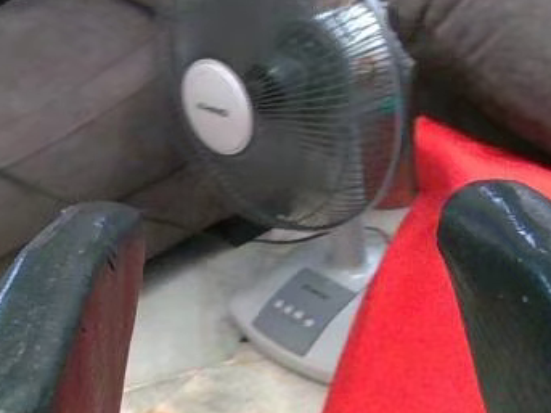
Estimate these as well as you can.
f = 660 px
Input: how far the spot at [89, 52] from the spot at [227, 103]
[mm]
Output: It comes to 251 mm.
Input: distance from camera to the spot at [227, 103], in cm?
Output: About 63.0 cm.
